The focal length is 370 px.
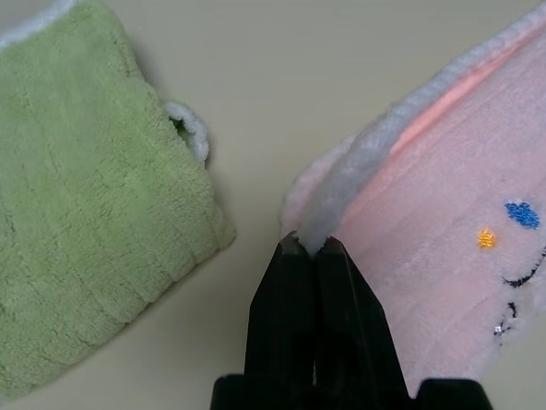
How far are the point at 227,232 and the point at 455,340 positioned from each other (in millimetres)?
99

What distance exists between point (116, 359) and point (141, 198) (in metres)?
0.074

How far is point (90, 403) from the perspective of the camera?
0.507 ft

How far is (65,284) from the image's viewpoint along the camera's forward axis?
135 millimetres

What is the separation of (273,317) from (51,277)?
0.331 feet

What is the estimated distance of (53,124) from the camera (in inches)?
6.17

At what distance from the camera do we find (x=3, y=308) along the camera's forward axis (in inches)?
5.14

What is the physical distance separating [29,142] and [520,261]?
0.204 m

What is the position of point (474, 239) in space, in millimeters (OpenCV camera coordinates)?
(76, 13, 137)

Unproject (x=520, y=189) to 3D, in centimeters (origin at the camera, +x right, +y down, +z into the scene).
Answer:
(9.8, -0.6, 14.3)

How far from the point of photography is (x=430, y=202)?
0.143 metres

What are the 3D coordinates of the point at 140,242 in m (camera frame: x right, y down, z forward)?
(-0.053, 0.015, 0.144)

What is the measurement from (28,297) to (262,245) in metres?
0.095

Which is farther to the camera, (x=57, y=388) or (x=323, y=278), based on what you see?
(x=57, y=388)

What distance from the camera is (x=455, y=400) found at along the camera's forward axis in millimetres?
58

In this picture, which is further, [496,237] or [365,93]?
[365,93]

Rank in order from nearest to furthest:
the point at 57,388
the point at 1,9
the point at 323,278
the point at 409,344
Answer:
the point at 323,278 → the point at 409,344 → the point at 57,388 → the point at 1,9

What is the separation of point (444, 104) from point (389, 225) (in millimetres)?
61

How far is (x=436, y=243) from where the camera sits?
13.7 cm

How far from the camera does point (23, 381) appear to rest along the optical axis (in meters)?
0.140

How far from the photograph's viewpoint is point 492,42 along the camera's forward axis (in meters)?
0.167

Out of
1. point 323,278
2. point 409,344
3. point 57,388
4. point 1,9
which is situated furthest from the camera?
point 1,9

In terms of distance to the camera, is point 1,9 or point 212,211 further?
point 1,9
